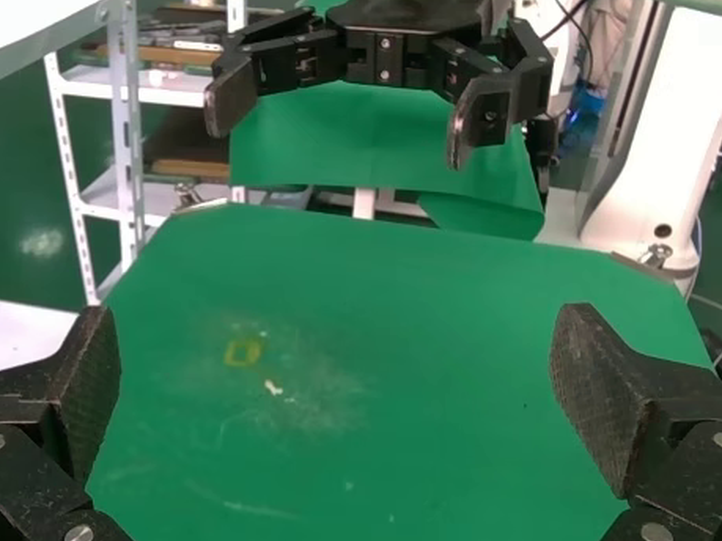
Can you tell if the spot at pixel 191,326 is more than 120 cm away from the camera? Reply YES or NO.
NO
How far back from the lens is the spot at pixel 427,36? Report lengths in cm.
Approx. 33.6 cm
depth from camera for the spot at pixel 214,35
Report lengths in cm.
Approx. 175.7 cm
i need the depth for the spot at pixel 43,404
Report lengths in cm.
Approx. 11.2 cm
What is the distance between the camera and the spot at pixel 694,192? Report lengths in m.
Approx. 1.941 m
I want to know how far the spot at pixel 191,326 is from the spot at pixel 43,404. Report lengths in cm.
Approx. 54.0 cm
